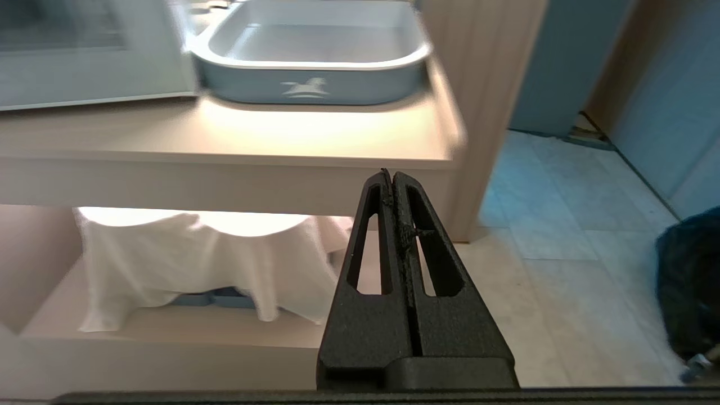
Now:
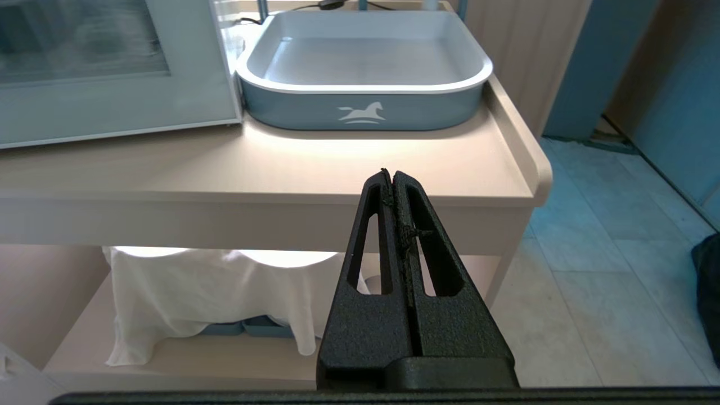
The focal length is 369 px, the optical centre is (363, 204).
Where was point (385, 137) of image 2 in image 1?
[328, 110]
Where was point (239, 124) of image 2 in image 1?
[194, 96]
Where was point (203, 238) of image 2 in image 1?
[159, 198]
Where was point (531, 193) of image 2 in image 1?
[450, 157]
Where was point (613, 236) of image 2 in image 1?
[583, 227]
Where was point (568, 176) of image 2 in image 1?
[545, 170]
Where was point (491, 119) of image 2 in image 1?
[426, 95]
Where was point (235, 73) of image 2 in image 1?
[190, 51]
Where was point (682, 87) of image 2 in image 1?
[654, 85]
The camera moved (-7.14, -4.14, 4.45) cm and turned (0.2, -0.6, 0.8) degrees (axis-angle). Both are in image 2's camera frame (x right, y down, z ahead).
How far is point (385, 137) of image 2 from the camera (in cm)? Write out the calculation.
Match in image 1: (328, 110)
Lens distortion: small
Without the rotation = (328, 110) rotated by (-0.2, 0.6, -0.8) degrees = (331, 112)
Shift in x = 331 - 385 = -54 px
Pixels from centre = 331 - 363 = -32 px
Depth = (focal length · move right - pixels from centre · move ahead) / shift = (369 · (-7.14) - (-32) · 4.45) / (-54) = (-2634.66 - (-142.4)) / (-54) = -2492.26 / (-54) = 46.2 cm
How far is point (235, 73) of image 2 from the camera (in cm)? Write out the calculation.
Match in image 1: (190, 51)
Lens distortion: small
Without the rotation = (190, 51) rotated by (-0.2, 0.6, -0.8) degrees = (193, 56)
Shift in x = 193 - 235 = -42 px
Pixels from centre = 193 - 363 = -170 px
Depth = (focal length · move right - pixels from centre · move ahead) / shift = (369 · (-7.14) - (-170) · 4.45) / (-42) = (-2634.66 - (-756.5)) / (-42) = -1878.16 / (-42) = 44.7 cm
